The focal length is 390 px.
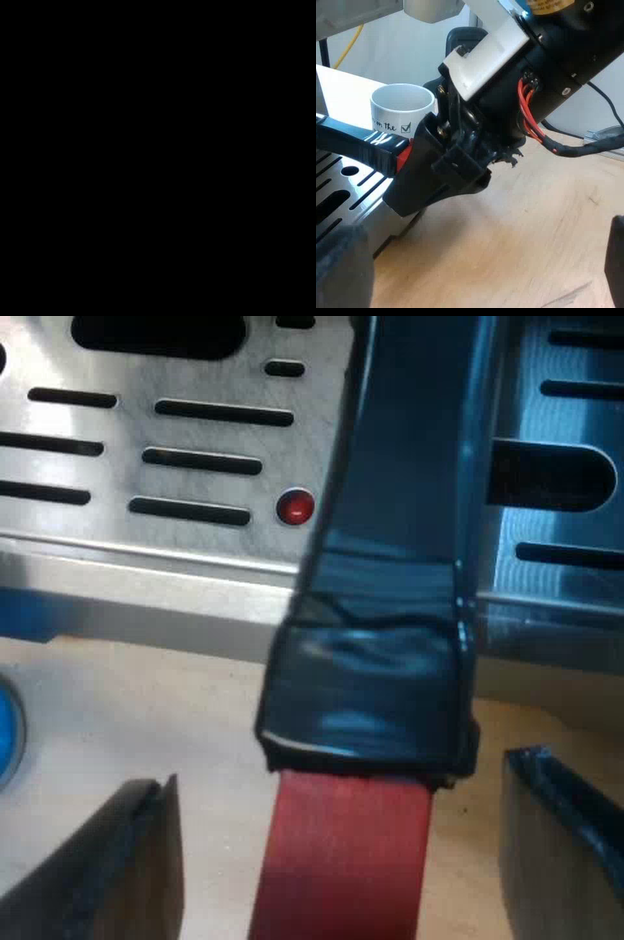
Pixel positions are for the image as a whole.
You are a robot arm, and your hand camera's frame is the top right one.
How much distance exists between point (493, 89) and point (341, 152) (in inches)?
5.65

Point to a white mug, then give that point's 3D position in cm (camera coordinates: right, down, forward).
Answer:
[401, 106], at (-9.5, -6.6, 53.9)

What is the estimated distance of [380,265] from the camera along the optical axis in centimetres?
39.1

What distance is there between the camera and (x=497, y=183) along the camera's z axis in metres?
0.520

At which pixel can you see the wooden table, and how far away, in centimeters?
(554, 212), 48.0 centimeters

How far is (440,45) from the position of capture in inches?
55.13

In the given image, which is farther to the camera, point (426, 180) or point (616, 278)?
point (426, 180)

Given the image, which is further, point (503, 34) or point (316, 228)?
point (316, 228)

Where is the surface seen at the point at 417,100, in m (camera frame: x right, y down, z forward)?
(-0.071, -0.073, 0.533)

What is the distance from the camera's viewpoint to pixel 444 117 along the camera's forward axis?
0.240m

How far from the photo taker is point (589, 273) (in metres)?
0.404

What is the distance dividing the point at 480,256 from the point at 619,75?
1.093m

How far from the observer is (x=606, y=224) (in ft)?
1.539

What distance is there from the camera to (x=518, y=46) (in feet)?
0.697

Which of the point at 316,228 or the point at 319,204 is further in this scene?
the point at 319,204

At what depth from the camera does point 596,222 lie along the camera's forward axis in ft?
1.541

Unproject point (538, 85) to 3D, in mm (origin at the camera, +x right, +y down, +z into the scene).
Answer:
(38, -38, 216)

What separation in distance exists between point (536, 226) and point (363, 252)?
0.364 meters

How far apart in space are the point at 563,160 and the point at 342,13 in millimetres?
394
